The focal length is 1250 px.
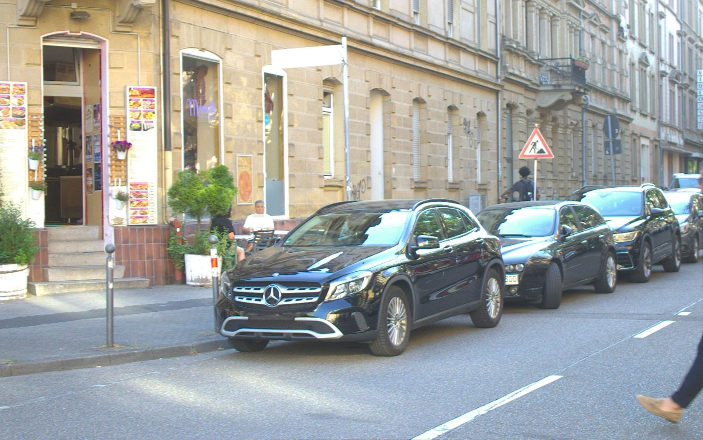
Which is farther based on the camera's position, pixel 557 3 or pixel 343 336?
pixel 557 3

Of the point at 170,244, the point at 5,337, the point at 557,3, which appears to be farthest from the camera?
the point at 557,3

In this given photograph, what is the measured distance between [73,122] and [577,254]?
40.0 ft

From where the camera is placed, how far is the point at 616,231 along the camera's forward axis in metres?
19.1

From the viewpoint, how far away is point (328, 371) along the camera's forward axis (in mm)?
11292

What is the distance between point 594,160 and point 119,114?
108 feet

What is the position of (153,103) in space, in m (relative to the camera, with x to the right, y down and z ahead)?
(-2.99, -1.71, 19.21)

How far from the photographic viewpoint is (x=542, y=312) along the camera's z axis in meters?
16.5

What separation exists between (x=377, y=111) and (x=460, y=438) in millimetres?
20384

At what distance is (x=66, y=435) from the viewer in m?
8.35

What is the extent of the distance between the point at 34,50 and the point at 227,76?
4.16 meters

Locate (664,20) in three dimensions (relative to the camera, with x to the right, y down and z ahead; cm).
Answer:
(1732, -1062, 6894)

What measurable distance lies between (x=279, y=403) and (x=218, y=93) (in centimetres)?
1300

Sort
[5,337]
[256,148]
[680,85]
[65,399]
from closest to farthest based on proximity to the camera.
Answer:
[65,399]
[5,337]
[256,148]
[680,85]

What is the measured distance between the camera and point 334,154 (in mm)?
25747

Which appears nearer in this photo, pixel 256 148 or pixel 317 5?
pixel 256 148

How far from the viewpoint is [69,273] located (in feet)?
59.9

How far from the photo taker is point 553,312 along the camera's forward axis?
16.4 m

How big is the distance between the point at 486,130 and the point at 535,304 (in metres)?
19.9

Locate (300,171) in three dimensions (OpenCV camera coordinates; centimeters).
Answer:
(-94, -83, 2411)

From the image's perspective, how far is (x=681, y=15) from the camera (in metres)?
74.4

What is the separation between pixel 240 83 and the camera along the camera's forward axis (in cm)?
2182

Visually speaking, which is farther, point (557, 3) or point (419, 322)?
point (557, 3)
